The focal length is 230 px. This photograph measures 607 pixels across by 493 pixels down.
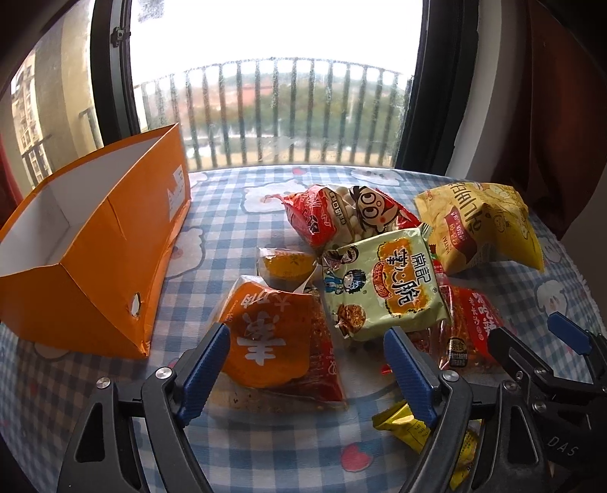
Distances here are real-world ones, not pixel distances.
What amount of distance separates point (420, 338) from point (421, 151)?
0.555 metres

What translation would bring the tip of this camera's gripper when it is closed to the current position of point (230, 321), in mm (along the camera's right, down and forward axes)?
(-48, 2, 9)

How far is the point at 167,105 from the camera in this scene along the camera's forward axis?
40.3cm

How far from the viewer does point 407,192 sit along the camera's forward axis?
0.343 metres

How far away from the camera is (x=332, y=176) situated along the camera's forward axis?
0.358 metres

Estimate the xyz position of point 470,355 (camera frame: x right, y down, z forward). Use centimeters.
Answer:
(11.3, 6.3, 12.3)

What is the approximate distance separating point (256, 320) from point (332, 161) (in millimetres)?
566

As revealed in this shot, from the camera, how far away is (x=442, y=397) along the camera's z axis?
2.50 inches

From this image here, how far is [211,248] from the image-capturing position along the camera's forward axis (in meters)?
0.235

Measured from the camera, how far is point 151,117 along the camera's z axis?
41.2 cm

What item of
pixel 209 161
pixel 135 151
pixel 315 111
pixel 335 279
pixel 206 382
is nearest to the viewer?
pixel 206 382

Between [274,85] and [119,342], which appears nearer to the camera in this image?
[119,342]

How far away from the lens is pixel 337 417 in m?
0.133

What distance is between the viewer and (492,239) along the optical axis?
0.208 m

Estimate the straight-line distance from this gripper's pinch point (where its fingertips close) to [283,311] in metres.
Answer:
0.019

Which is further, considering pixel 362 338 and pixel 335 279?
pixel 335 279

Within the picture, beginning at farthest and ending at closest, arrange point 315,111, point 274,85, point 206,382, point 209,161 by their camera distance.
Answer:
point 209,161 > point 315,111 > point 274,85 > point 206,382

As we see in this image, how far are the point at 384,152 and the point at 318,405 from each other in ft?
2.097

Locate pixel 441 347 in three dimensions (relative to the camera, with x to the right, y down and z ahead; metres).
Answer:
(0.092, 0.057, 0.133)

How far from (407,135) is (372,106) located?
0.120 meters

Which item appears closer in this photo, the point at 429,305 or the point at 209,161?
the point at 429,305

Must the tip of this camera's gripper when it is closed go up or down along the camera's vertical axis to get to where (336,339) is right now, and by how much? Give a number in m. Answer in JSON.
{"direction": "down", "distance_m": 0.024}

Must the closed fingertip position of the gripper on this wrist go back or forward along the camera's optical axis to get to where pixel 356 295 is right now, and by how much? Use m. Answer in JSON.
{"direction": "forward", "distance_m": 0.040}

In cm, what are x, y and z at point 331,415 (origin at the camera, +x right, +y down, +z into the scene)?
(1.7, 10.2, 13.5)

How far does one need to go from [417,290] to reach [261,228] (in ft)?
0.593

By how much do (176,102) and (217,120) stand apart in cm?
12.5

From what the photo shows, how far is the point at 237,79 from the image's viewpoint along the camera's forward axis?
398 millimetres
